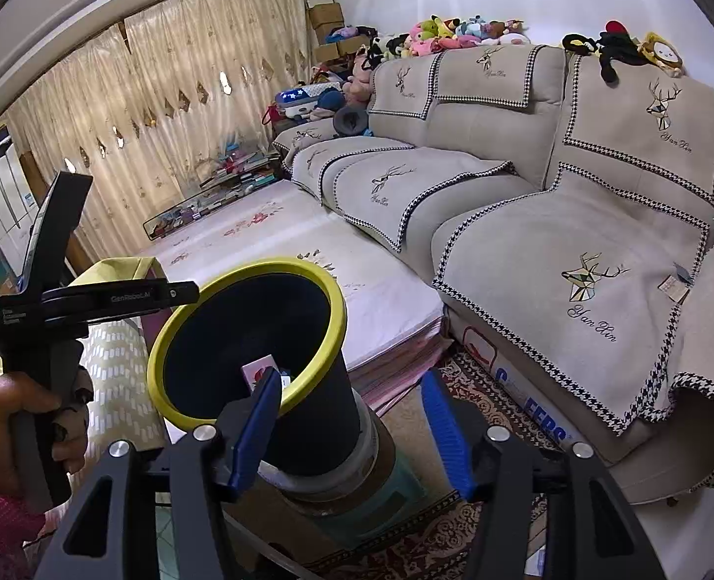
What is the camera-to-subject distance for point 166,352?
0.305 meters

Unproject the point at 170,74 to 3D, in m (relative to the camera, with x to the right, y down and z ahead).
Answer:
(-1.619, -1.916, 1.774)

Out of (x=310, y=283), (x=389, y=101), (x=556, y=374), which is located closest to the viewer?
(x=310, y=283)

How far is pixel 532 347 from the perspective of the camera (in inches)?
21.54

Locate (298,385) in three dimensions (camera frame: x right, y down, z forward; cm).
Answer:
(-4.6, 7.5, 22.6)

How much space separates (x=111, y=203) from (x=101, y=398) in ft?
9.598

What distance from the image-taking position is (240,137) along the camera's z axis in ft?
8.012

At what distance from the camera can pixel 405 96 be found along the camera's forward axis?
1.518 m

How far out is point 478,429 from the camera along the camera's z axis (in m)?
0.078

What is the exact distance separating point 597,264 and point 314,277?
23.72 inches

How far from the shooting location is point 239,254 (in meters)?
1.500

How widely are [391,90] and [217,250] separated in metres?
1.455

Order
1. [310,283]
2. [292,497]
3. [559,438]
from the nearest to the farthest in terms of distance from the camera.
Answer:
[310,283], [292,497], [559,438]

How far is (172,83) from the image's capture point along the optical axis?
1838 mm

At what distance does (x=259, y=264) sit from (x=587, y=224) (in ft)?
2.580

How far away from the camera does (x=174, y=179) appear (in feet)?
7.733

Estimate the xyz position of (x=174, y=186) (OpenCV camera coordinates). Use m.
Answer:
(-1.722, -1.001, 2.387)

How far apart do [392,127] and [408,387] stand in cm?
152.8

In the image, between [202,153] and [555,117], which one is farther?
[202,153]

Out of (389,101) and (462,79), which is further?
(389,101)

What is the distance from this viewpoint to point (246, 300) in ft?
1.289

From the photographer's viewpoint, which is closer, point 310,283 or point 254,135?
point 310,283

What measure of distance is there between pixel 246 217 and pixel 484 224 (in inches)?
64.67
